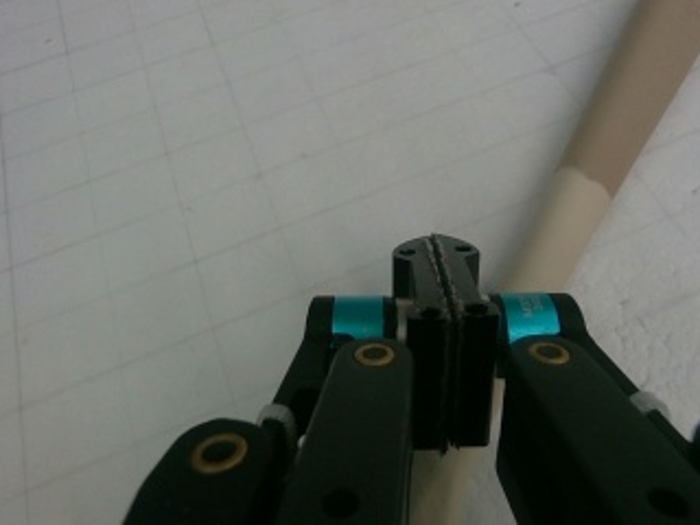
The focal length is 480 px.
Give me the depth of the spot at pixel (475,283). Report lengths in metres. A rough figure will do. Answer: 0.09 m.
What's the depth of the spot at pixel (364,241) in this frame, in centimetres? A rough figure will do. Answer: 12 cm.
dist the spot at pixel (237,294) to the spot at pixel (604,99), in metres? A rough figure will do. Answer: 0.12 m.
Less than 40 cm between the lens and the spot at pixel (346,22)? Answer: Yes.
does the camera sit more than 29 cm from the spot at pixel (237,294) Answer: No.
